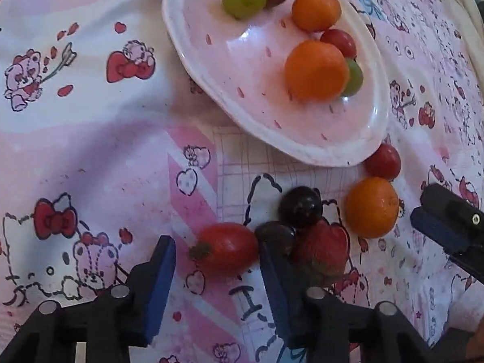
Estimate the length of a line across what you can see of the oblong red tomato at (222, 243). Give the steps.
Actual size ≈ 2.7 cm
Opposite edges: (222, 222), (224, 277)
Apparent size = √((224 − 222)² + (277 − 222)²) = 55 px
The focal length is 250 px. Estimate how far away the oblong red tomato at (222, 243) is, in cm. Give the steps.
Distance = focal length × actual size ÷ apparent size = 250 × 2.7 ÷ 55 = 12.3 cm
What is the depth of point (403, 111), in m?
0.207
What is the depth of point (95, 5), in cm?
11.0
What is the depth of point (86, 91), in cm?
10.6
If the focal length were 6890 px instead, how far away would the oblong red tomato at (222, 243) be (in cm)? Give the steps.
Distance = focal length × actual size ÷ apparent size = 6890 × 2.7 ÷ 55 = 338.2 cm
